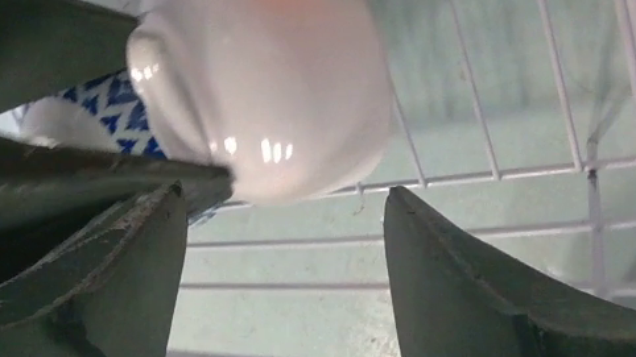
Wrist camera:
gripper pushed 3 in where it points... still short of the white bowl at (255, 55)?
no
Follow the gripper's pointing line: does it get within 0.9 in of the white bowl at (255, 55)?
yes
